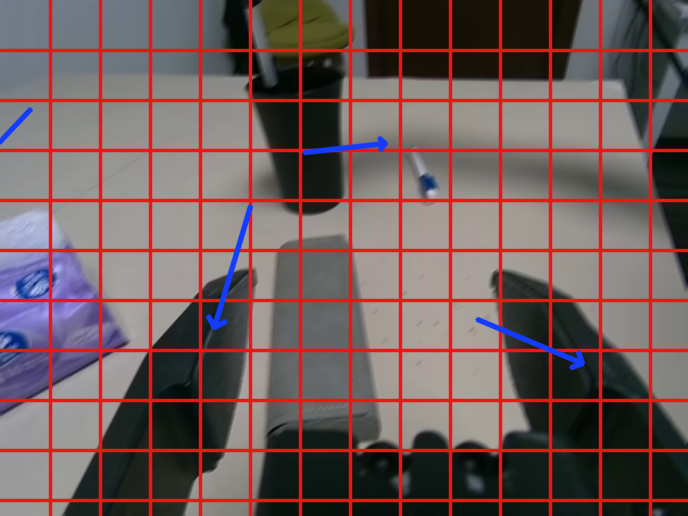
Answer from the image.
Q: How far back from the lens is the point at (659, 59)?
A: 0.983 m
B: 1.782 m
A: B: 1.782 m
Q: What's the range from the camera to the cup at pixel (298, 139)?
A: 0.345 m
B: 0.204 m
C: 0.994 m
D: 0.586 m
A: A: 0.345 m
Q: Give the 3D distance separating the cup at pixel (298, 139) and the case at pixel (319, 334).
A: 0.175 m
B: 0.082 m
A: A: 0.175 m
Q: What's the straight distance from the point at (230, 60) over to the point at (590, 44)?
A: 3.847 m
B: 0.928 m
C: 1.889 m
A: C: 1.889 m
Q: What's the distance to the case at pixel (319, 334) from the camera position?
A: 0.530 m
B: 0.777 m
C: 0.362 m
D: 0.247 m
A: D: 0.247 m
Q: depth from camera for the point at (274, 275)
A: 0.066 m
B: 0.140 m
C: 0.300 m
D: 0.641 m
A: C: 0.300 m
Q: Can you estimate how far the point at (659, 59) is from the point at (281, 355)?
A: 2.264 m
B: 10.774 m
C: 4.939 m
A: A: 2.264 m
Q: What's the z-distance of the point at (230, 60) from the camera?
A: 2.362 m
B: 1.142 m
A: A: 2.362 m
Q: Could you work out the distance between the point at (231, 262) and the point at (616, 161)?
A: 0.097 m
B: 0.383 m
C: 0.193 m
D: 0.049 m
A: B: 0.383 m
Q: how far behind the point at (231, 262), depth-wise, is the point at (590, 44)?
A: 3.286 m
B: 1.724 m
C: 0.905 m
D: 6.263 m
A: B: 1.724 m
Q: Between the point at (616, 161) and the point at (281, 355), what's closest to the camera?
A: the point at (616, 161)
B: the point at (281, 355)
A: B: the point at (281, 355)
